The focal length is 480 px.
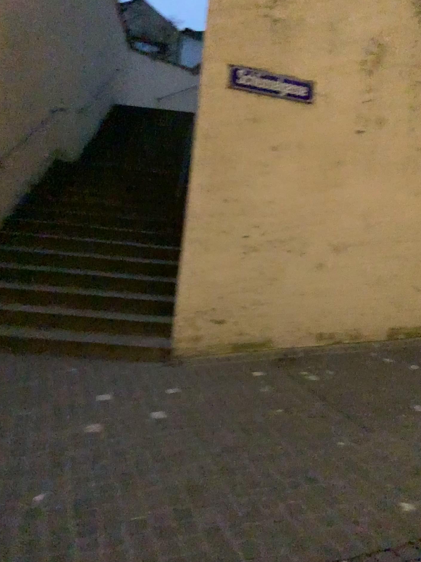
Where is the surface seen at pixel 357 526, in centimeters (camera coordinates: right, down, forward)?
(70, 116, 227)

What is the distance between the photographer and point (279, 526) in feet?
7.42

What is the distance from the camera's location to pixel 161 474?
262 cm

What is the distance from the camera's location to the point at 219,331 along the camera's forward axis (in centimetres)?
463

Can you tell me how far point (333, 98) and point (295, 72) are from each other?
18.1 inches

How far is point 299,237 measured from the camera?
4.77 m

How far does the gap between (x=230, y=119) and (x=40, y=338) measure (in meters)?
2.72

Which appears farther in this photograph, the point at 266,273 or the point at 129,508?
the point at 266,273

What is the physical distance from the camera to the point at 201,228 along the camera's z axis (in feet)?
14.8

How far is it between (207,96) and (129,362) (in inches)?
102

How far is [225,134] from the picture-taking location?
178 inches

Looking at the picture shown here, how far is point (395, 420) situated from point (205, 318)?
1.93 metres

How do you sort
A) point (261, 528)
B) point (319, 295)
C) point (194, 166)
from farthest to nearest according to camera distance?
point (319, 295)
point (194, 166)
point (261, 528)

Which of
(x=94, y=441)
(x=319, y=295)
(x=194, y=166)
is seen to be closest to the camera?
(x=94, y=441)

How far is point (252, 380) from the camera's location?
13.4ft

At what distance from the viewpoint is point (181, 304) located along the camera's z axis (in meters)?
4.54

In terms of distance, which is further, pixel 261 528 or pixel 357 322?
pixel 357 322

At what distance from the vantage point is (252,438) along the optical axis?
10.1 ft

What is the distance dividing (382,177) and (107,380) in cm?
339

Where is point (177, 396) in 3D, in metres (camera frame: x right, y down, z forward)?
(-0.26, 0.88, 3.67)

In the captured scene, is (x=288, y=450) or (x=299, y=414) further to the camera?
(x=299, y=414)

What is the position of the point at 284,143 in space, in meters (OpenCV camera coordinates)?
(0.73, -1.35, 4.68)

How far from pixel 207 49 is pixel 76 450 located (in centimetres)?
363
